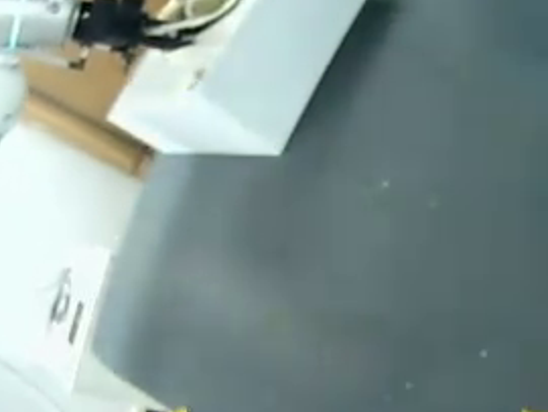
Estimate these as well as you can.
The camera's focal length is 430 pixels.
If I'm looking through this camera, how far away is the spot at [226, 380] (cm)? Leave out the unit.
43.6
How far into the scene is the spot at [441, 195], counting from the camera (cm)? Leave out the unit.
34.7
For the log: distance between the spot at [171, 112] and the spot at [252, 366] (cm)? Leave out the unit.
34.0
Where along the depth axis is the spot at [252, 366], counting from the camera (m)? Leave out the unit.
0.417
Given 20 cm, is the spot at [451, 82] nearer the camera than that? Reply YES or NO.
NO
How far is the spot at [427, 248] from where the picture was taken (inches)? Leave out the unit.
13.2
